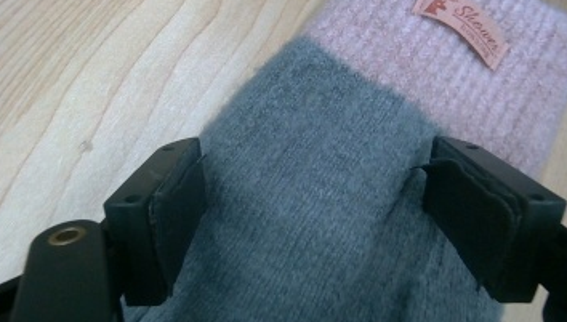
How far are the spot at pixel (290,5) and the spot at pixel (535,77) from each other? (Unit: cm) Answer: 10.2cm
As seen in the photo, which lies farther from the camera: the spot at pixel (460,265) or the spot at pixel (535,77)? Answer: the spot at pixel (535,77)
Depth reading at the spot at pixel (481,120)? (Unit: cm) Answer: 12.1cm
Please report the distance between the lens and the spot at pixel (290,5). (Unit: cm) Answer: 14.9cm
